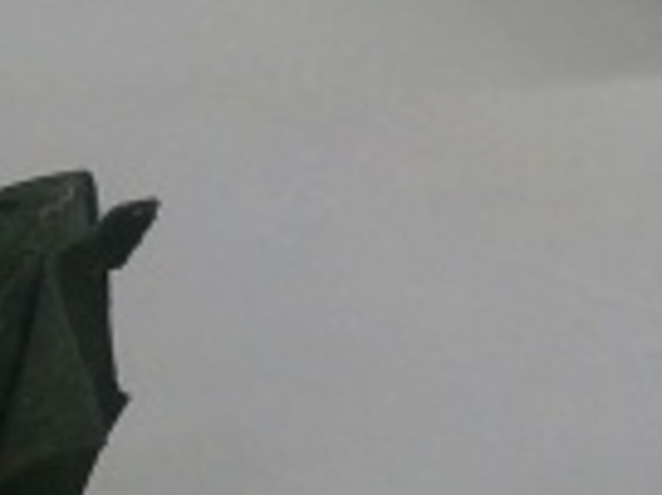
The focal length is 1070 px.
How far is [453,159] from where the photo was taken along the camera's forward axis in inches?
9.30

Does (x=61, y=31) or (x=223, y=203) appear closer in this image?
(x=223, y=203)

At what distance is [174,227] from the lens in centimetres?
20.6

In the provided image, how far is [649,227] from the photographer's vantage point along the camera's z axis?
0.744 ft

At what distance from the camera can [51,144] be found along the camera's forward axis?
221 mm

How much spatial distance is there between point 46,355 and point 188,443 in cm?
7.9

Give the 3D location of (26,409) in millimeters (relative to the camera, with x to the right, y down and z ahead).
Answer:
(-25, 13, 88)

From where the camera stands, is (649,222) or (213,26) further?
(213,26)

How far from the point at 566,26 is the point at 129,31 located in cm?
11.5

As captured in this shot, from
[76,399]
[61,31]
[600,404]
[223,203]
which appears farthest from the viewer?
[61,31]

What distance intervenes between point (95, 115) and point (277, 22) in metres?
0.060

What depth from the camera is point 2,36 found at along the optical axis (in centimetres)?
24.8

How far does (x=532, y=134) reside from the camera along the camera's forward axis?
24.7 cm

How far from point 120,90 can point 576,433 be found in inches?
4.90

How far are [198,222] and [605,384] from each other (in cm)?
8.3

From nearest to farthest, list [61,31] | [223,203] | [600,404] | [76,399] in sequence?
[76,399] < [600,404] < [223,203] < [61,31]

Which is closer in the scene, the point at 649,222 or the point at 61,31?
the point at 649,222

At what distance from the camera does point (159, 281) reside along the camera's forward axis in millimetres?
195

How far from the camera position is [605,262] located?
0.216 m

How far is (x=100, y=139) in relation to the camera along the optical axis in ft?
0.735

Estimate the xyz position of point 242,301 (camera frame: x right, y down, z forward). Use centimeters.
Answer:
(-1.6, 1.0, 19.4)

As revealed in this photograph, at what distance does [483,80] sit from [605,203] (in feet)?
0.163

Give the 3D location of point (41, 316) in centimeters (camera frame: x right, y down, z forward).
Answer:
(-2.5, 0.6, 9.2)
